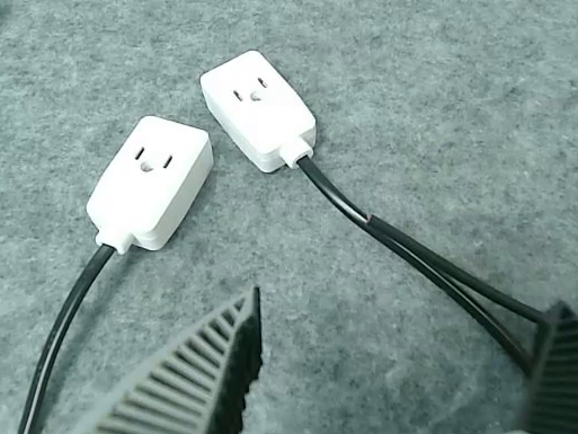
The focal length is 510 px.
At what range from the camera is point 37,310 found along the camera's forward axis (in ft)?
0.619

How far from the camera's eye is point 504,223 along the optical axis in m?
0.206

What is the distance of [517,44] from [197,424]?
0.790ft

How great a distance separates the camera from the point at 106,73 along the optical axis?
237 mm

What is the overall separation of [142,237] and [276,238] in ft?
0.166

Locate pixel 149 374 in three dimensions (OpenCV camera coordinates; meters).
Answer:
(-0.025, 0.028, 0.092)

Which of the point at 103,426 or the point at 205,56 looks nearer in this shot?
the point at 103,426

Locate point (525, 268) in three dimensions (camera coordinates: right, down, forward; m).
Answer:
(0.093, 0.020, 0.197)

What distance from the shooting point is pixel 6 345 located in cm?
18.3

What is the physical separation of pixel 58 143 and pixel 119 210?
62 millimetres

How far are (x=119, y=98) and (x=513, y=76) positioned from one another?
7.19 inches

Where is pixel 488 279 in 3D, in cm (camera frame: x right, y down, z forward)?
(7.7, 2.4, 19.4)

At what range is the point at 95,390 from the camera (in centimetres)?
17.8

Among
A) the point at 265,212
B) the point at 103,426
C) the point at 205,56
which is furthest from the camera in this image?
the point at 205,56

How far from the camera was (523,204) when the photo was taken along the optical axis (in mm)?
209

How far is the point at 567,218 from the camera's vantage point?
0.677 feet

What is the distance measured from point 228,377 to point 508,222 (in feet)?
0.503

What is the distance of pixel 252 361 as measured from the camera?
111mm

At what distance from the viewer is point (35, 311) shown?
0.188 meters

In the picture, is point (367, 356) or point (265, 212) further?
point (265, 212)

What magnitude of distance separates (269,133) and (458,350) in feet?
0.354

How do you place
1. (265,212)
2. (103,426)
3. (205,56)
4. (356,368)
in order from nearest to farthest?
(103,426)
(356,368)
(265,212)
(205,56)
